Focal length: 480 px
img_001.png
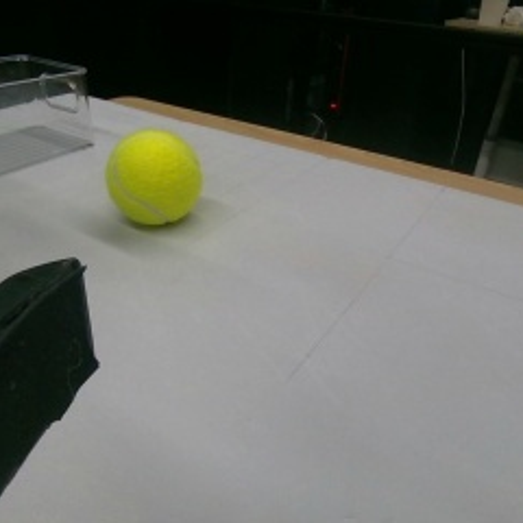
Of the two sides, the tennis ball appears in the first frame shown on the left.
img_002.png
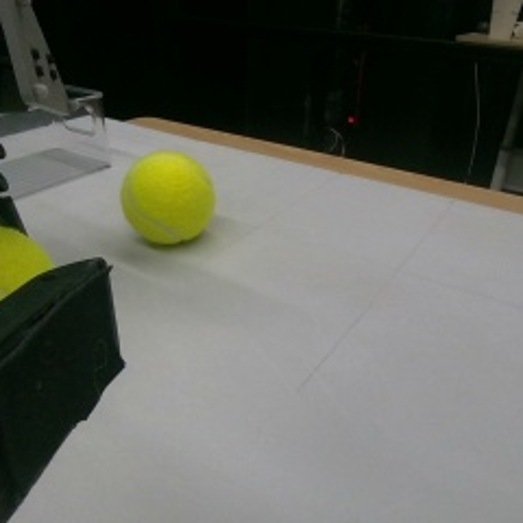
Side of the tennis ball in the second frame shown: left.
